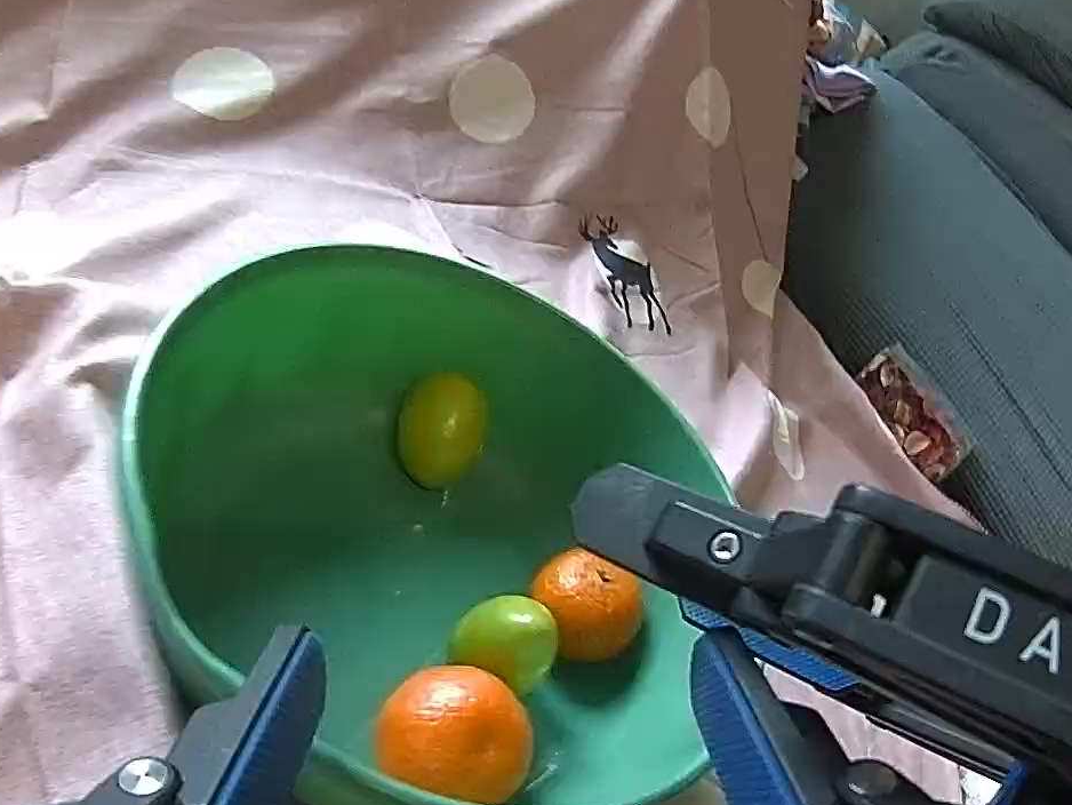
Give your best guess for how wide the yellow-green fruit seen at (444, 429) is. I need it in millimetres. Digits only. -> 36
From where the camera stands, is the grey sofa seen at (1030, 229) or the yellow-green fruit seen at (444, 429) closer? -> yellow-green fruit
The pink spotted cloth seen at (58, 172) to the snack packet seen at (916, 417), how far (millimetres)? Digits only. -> 658
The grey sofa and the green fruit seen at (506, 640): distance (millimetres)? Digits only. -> 787
